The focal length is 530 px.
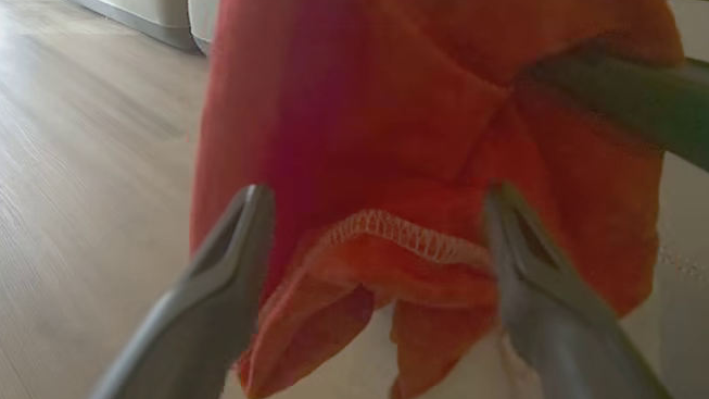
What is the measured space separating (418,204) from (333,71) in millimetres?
43

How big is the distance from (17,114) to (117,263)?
79.3 cm

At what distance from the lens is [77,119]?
1.444m

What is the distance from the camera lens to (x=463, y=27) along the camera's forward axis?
0.134 metres

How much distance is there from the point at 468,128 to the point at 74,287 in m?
0.928

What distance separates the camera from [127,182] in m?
1.182

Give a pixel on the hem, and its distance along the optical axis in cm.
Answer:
(375, 224), 14.4 cm

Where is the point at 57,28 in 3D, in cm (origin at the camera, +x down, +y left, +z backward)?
(-68.3, 119.1, -212.6)

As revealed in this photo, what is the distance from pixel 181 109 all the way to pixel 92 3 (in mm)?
1110

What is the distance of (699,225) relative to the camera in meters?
0.433

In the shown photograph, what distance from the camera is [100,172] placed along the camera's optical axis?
1.215 metres

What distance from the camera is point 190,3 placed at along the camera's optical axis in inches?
64.76

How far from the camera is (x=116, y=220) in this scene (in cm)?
106.9

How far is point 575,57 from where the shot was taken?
0.146m

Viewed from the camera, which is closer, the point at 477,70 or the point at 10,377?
the point at 477,70

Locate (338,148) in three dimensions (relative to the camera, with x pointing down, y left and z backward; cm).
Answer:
(-1.4, 0.5, -14.7)

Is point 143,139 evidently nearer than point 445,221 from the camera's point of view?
No

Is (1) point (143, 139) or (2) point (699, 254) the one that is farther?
(1) point (143, 139)
